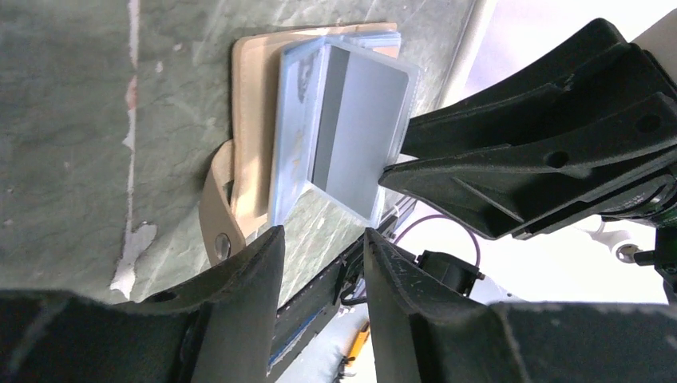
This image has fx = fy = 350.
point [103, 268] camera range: 121 mm
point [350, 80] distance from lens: 173 mm
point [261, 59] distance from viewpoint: 141 mm
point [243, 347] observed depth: 81 mm
